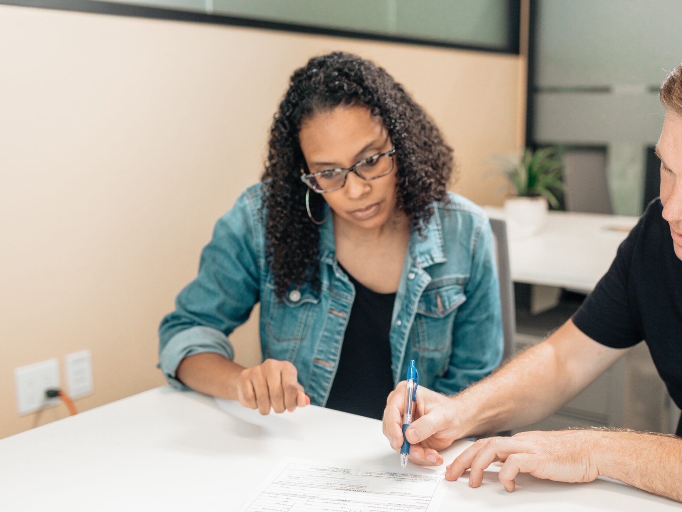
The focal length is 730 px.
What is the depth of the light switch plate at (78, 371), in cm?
189.6
